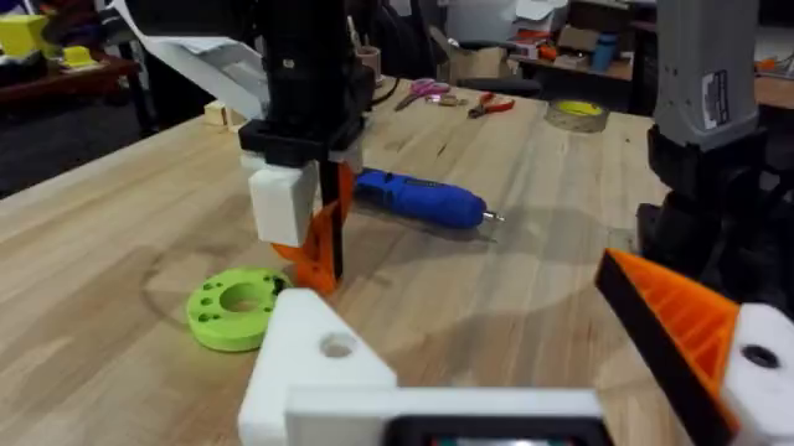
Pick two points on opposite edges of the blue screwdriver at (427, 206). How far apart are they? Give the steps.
Physical size ~ 4.3 cm
Edge pixels: (424, 220), (434, 182)
Apparent size = sqrt((434 - 424)**2 + (220 - 182)**2) = 39 px
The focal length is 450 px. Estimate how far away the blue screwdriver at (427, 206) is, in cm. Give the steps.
Depth = focal length * physical size / apparent size = 450 * 4.3 / 39 = 49.6 cm
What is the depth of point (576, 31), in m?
2.254
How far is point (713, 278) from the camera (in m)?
0.426
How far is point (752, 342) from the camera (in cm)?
11.2
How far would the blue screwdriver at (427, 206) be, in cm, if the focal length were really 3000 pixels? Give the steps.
Depth = focal length * physical size / apparent size = 3000 * 4.3 / 39 = 330.8 cm
